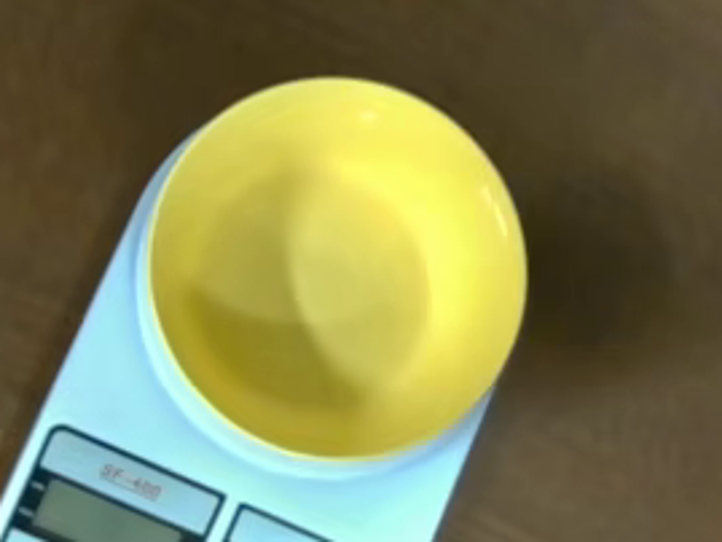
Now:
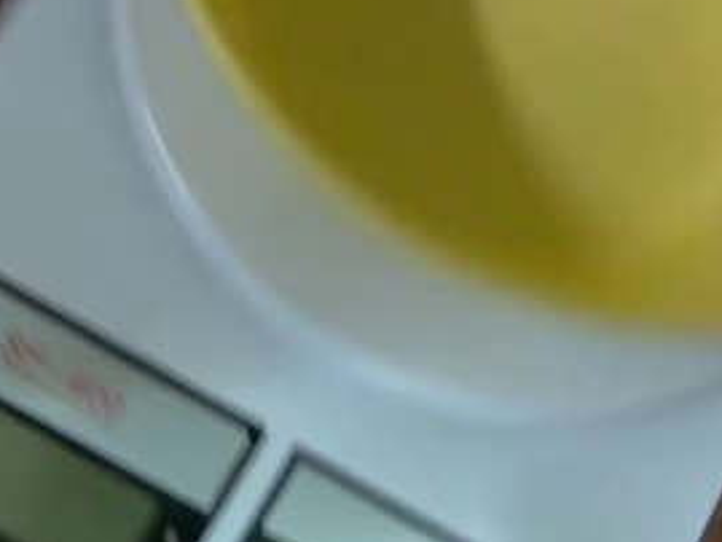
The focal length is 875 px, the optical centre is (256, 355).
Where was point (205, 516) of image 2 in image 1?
[202, 537]
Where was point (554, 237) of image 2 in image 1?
[340, 403]
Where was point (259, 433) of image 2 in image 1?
[223, 497]
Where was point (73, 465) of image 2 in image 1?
[140, 521]
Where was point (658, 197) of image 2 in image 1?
[386, 379]
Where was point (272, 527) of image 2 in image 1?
[233, 540]
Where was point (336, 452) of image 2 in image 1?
[259, 502]
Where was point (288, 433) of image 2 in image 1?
[237, 496]
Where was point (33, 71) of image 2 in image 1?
[103, 344]
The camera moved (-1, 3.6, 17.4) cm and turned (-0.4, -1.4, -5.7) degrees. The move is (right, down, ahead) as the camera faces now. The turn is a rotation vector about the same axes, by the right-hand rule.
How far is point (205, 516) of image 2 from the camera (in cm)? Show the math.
Match in image 1: (202, 537)
Lens distortion: small
Corrected for the turn = (202, 537) rotated by (0.4, 1.4, 5.7) degrees = (206, 525)
Shift in y = 525 − 516 = 9 px, too small to triangulate
Estimated depth ≈ 14.8 cm
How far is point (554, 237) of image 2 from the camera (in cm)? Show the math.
Match in image 1: (340, 403)
Lens distortion: small
Corrected for the turn = (340, 403) rotated by (0.4, 1.4, 5.7) degrees = (357, 406)
Shift in x = 357 − 554 = -197 px
Pixels from centre = 357 − 256 = 101 px
Depth = (focal length × move right − pixels from centre × move ahead) / shift = (875 × (-1) − 101 × 17.4) / (-197) = (-875 − 1757.4) / (-197) = -2632.4 / (-197) = 13.4 cm
